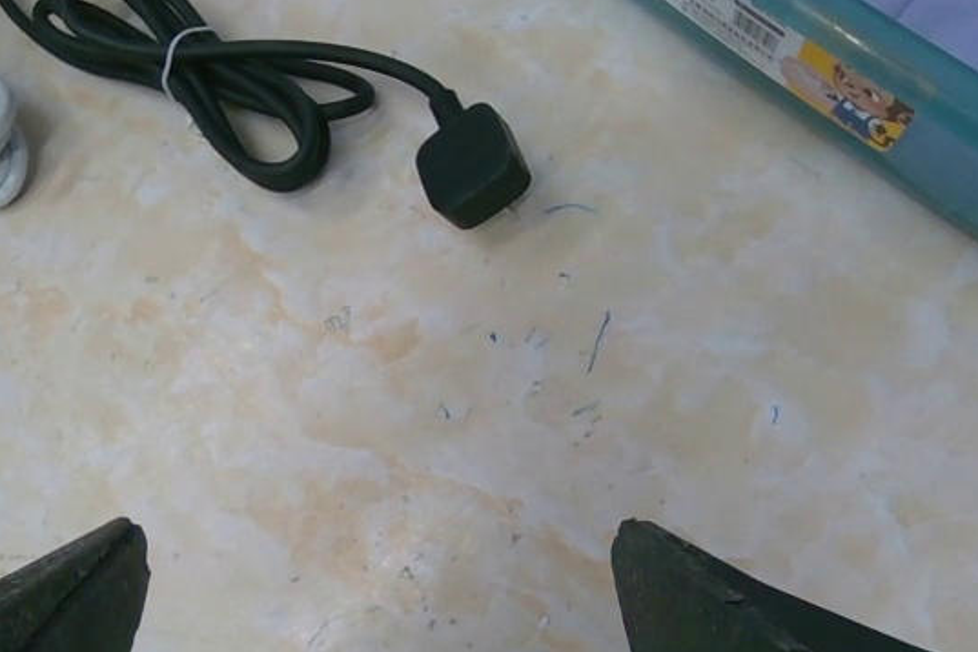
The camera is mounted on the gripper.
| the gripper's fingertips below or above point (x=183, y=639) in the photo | Above |
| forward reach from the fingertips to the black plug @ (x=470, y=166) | 6.6in |
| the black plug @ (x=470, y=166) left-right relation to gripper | Right |
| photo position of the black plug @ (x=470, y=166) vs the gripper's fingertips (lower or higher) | Higher |
